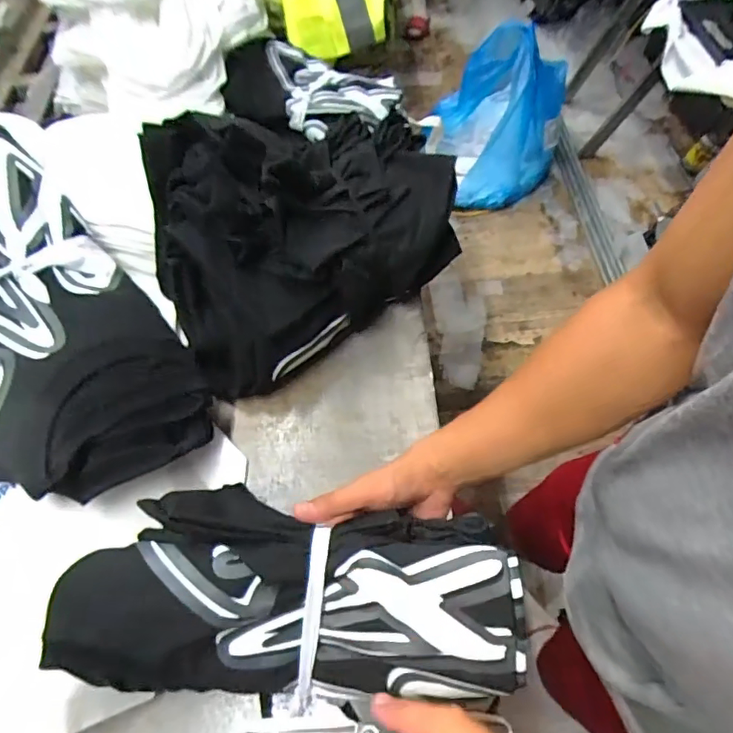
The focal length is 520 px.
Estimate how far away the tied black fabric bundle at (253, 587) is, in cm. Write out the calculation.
Opposite edges: (52, 590), (525, 606)
Real span: about 38.6 cm
Apparent span = sqrt((525 - 52)^2 + (606 - 590)^2) = 473 px
Distance = focal length * real span / apparent span = 520 * 38.6 / 473 = 42.4 cm
